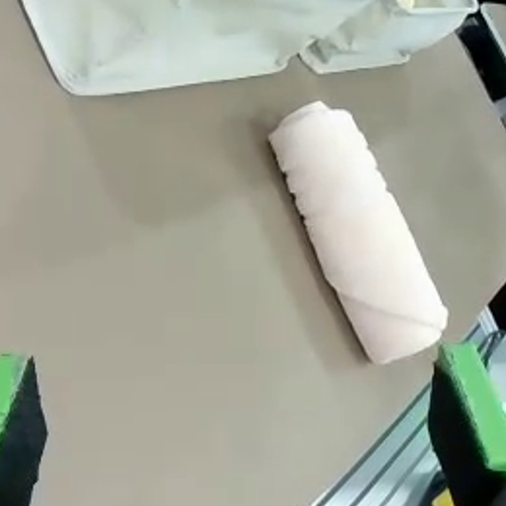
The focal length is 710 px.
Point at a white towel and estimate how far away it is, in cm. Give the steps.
Pixel: (368, 253)
Edge pixels: (301, 110), (414, 354)
Apparent size = sqrt((414 - 301)^2 + (354 - 110)^2) = 269 px
Real size: about 21.0 cm
Distance from the camera = focal length * real size / apparent size = 710 * 21.0 / 269 = 55.4 cm
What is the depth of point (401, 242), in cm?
53.7
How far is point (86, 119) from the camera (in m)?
0.451
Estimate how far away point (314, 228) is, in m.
0.553
